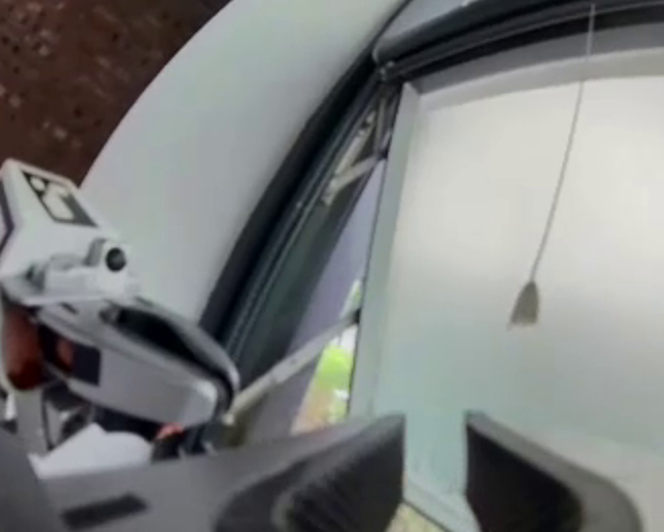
Q1. From the camera's point of view, which is nearer: the spot at (500, 490) or the spot at (348, 240)? Answer in JSON.
A1. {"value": "spot at (500, 490)"}

Q2. The spot at (553, 524) nearer to the lens than the spot at (571, 297)? Answer in JSON.
A2. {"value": true}

Q3. The spot at (571, 232) from the spot at (500, 490), distance (cm)? Answer in JSON.
A3. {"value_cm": 36.2}

Q4. Tell me how far into the scene the spot at (571, 232) sits, measured from the camera. In cm, please. Answer in JSON.
A4. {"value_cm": 30.8}

Q5. How far is the spot at (413, 470) from where the picture was taken (cm)? Answer in JSON.
A5. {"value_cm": 49.1}

Q6. Give the depth of the spot at (557, 74) relative to the camera. In cm, please. Answer in JSON.
A6. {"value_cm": 32.6}

Q7. Distance from the spot at (553, 524) to the spot at (348, 240) (cm)? Answer in JSON.
A7. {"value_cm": 56.2}

